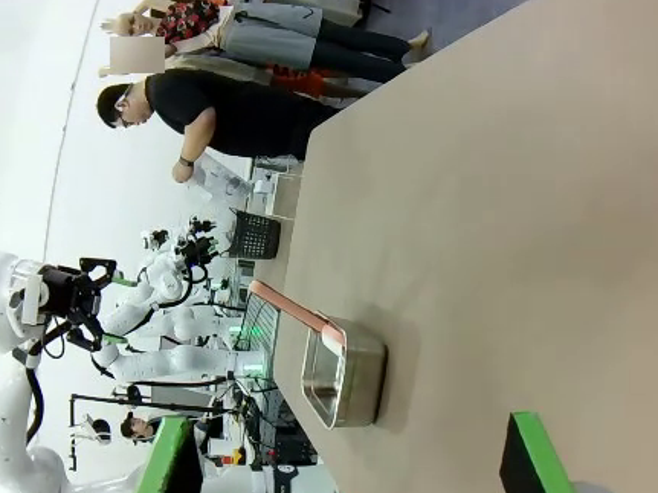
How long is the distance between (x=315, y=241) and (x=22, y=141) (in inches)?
157.89

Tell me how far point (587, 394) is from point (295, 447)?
2066 mm

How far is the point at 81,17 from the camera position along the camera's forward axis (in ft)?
13.553

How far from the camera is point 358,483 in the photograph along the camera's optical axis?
668mm

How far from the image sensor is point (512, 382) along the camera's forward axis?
0.408 meters

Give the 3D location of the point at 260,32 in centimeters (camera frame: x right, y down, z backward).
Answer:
(-36.6, -111.6, -274.6)

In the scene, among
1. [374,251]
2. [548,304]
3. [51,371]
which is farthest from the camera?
[51,371]

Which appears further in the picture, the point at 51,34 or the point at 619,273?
the point at 51,34

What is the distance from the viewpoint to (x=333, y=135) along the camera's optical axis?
1.064m

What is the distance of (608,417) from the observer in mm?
302

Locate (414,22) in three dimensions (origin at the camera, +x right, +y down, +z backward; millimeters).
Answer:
(491, -1341, -3099)

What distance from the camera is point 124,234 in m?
4.364

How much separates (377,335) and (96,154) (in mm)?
4169

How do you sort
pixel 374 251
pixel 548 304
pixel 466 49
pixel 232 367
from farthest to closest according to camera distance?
pixel 232 367, pixel 374 251, pixel 466 49, pixel 548 304

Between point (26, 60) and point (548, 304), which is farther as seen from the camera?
point (26, 60)

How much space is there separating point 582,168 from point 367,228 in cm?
44.0

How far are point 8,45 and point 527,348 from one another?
4908mm

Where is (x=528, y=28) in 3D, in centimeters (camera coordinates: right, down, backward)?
(17.8, -20.1, -45.5)

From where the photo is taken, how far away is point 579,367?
13.31 inches

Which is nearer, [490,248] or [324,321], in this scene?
[490,248]

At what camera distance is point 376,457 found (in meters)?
0.628

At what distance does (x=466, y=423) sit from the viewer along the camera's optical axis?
18.06 inches

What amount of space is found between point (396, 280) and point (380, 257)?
0.229 feet
